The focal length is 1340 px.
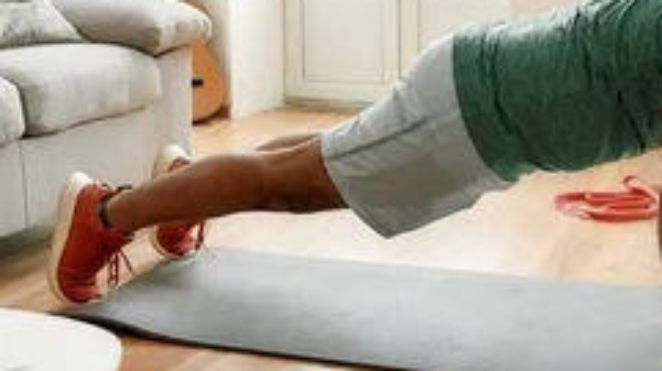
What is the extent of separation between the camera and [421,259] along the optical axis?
2959 mm

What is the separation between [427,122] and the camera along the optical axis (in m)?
2.17

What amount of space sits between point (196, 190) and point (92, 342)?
1.35 metres

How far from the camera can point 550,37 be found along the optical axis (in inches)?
84.2

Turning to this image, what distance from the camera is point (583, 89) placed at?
2.09 meters

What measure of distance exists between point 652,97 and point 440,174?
0.36 metres

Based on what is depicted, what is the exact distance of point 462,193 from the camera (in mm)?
2233

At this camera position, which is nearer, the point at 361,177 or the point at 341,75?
the point at 361,177

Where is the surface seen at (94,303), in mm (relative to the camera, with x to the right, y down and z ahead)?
(-439, 219, 2531)

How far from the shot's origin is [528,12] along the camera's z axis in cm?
459

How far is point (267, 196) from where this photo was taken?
7.58 feet

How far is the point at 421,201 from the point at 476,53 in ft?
0.87

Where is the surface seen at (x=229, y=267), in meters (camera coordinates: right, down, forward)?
(-0.21, 0.17, 2.82)

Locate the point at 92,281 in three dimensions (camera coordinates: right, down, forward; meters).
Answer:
(-0.45, 0.18, 2.56)

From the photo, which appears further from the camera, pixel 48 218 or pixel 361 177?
pixel 48 218

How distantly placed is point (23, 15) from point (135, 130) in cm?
40

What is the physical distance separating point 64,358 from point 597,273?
1962 mm

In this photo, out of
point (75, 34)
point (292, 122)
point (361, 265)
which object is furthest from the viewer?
point (292, 122)

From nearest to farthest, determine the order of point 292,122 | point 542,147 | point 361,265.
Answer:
point 542,147
point 361,265
point 292,122

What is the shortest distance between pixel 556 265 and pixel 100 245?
98 cm

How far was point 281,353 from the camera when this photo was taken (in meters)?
2.30

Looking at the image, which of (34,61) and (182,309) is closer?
(182,309)

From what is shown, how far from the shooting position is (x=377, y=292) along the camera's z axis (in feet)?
8.60
